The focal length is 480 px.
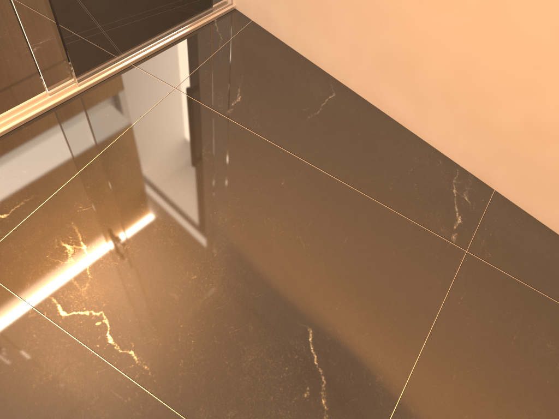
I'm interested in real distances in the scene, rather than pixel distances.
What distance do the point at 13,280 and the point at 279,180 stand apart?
952 millimetres

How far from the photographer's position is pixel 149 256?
5.30 ft

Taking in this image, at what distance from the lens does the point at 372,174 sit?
1.91 meters

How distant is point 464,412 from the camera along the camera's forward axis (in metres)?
1.45

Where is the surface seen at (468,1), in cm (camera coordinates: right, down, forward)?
(61, -67, 156)

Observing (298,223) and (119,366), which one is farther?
(298,223)

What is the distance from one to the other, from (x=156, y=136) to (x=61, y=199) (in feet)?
1.40

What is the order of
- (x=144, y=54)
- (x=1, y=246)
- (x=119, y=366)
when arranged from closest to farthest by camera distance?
(x=119, y=366)
(x=1, y=246)
(x=144, y=54)

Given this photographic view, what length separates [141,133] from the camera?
6.20 ft

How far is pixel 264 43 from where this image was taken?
2255 mm

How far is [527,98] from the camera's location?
1.61 metres

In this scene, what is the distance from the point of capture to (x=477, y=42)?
1615 millimetres

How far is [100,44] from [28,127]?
16.8 inches

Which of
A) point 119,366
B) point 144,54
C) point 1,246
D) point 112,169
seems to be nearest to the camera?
point 119,366

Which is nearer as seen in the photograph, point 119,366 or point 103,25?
point 119,366

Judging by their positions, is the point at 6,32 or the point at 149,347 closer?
the point at 149,347

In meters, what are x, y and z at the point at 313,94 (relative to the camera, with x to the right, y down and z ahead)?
(0.15, -0.50, 2.11)

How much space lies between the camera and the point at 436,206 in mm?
1857

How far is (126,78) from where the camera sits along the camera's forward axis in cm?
204

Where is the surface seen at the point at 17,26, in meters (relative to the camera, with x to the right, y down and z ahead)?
(-1.16, -0.81, 2.13)

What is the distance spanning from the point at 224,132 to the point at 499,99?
1.02m

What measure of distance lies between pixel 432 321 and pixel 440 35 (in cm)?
99

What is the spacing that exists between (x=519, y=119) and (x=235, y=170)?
103 centimetres
